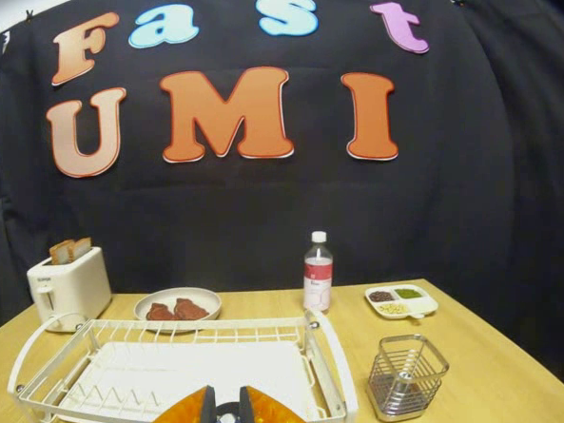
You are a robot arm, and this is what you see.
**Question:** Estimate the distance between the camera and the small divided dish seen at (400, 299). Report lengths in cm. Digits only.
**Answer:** 63.4

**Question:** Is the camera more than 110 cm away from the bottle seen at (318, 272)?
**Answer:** No.

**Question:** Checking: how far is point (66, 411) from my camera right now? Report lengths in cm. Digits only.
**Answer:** 20.5

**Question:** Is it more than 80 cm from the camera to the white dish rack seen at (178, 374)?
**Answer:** No.

